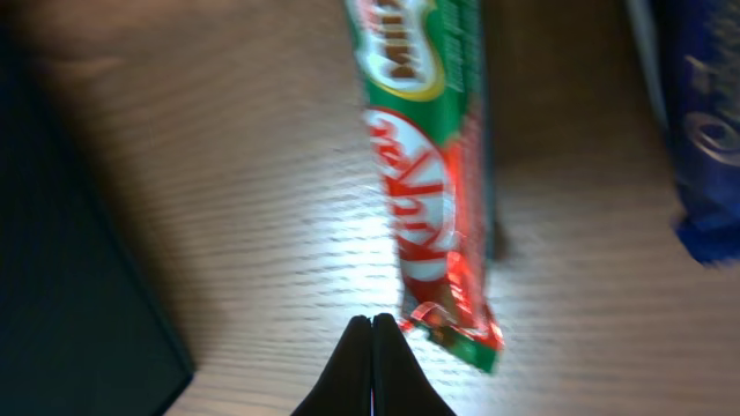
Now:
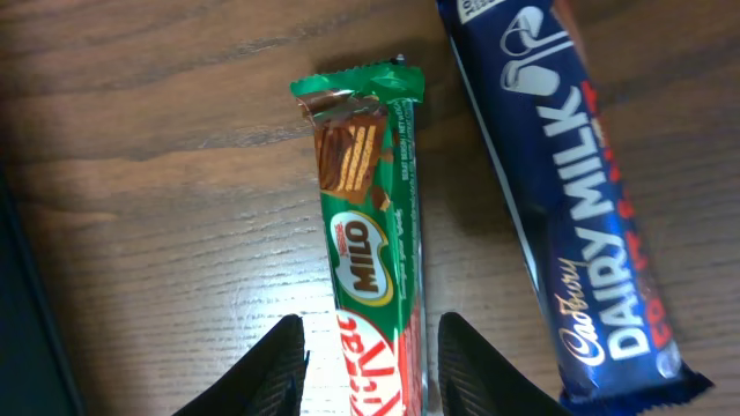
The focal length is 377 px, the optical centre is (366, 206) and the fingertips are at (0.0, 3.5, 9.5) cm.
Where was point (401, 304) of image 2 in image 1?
[454, 98]
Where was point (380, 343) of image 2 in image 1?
[428, 153]
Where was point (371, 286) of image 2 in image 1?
[414, 73]
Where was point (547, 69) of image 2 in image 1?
out of view
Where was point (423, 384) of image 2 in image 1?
[485, 222]
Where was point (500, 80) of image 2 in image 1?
out of view
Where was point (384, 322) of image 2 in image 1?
[432, 124]
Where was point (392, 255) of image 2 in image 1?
[442, 25]
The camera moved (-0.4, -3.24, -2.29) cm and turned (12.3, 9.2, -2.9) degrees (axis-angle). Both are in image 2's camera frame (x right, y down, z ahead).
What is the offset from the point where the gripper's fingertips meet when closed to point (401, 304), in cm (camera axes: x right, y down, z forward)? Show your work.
In image 1: (454, 98)
Lens distortion: small
Corrected for the turn = (454, 98) rotated by (-12.3, -9.2, 2.9) degrees = (393, 186)
Disparity in y = 186 - 304 = -118 px
Pixels from centre = 186 - 206 = -20 px
Depth = (focal length · move down - pixels from centre · move ahead) / disparity = (377 · (-3.24) - (-20) · (-2.29)) / (-118) = (-1221.48 - 45.8) / (-118) = -1267.28 / (-118) = 10.7 cm
Right of the camera = (x - centre x) · depth / focal length = (401 - 366) · 10.7 / 377 = 1.0 cm
Down from the camera = (y - centre y) · depth / focal length = (304 - 206) · 10.7 / 377 = 2.8 cm
From the fingertips = (right, down, depth) - fingertips = (1.0, 2.8, 10.7) - (0.0, 3.5, 9.5) = (1.0, -0.7, 1.2) cm
Between the fingers? maybe
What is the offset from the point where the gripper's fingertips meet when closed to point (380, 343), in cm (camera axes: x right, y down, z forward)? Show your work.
In image 1: (428, 153)
Lens distortion: small
Corrected for the turn = (428, 153) rotated by (-12.3, -9.2, 2.9) degrees = (367, 236)
Disparity in y = 236 - 343 = -107 px
Pixels from centre = 236 - 206 = 30 px
Depth = (focal length · move down - pixels from centre · move ahead) / disparity = (377 · (-3.24) - 30 · (-2.29)) / (-107) = (-1221.48 - (-68.7)) / (-107) = -1152.78 / (-107) = 10.8 cm
Right of the camera = (x - centre x) · depth / focal length = (380 - 366) · 10.8 / 377 = 0.4 cm
Down from the camera = (y - centre y) · depth / focal length = (343 - 206) · 10.8 / 377 = 3.9 cm
From the fingertips = (right, down, depth) - fingertips = (0.4, 3.9, 10.8) - (0.0, 3.5, 9.5) = (0.4, 0.4, 1.3) cm
Between the fingers? maybe
